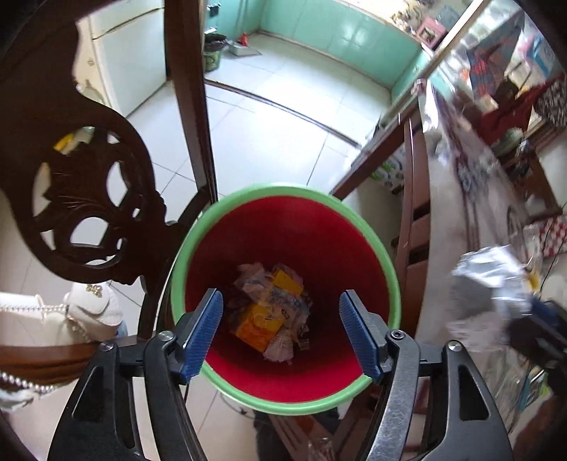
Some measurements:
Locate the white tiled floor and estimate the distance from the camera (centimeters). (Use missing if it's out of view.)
(266, 124), 115.1 cm

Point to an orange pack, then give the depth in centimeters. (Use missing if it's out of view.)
(260, 319), 30.9 cm

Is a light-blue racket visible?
No.

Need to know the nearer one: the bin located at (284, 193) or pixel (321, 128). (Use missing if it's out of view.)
The bin located at (284, 193).

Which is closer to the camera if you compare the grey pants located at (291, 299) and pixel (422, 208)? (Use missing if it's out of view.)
missing

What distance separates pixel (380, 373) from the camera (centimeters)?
~6.1 cm.

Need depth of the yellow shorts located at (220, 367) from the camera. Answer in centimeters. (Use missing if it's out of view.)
missing

